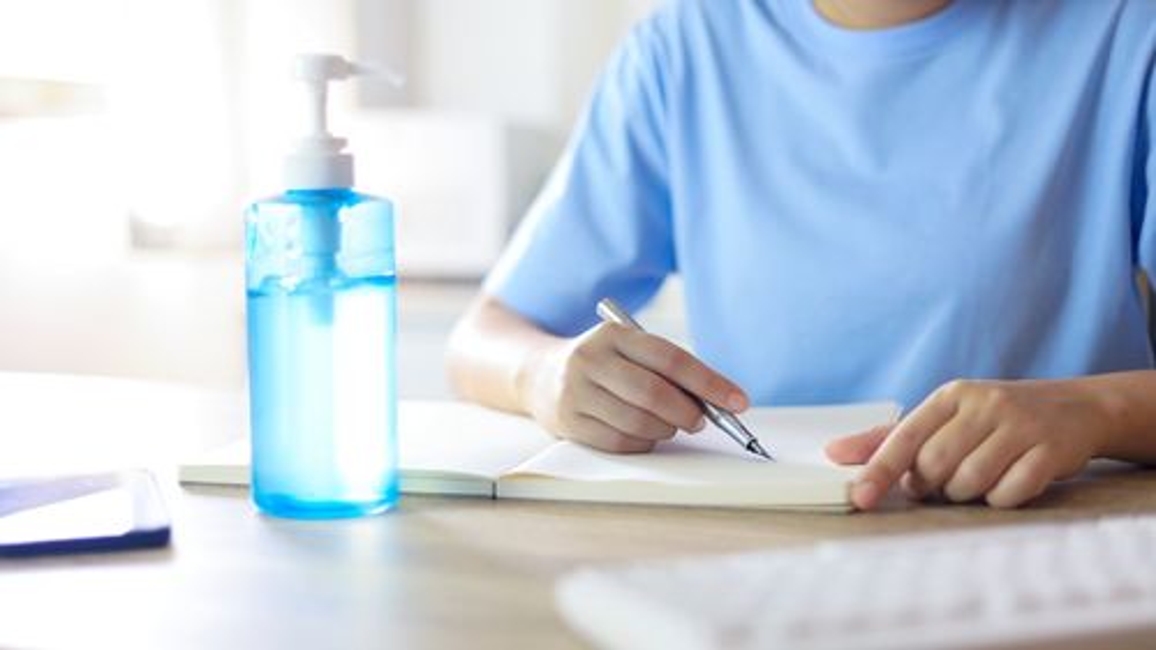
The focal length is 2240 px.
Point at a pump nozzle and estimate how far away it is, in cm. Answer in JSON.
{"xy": [317, 139], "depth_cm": 102.2}
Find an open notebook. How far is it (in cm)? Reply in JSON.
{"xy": [611, 477], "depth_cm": 109.1}
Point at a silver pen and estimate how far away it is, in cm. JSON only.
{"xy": [708, 408], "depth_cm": 113.4}
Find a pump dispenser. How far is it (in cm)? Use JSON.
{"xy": [320, 327], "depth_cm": 102.9}
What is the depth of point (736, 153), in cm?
145.7
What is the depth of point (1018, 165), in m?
1.379
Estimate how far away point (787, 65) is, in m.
1.448
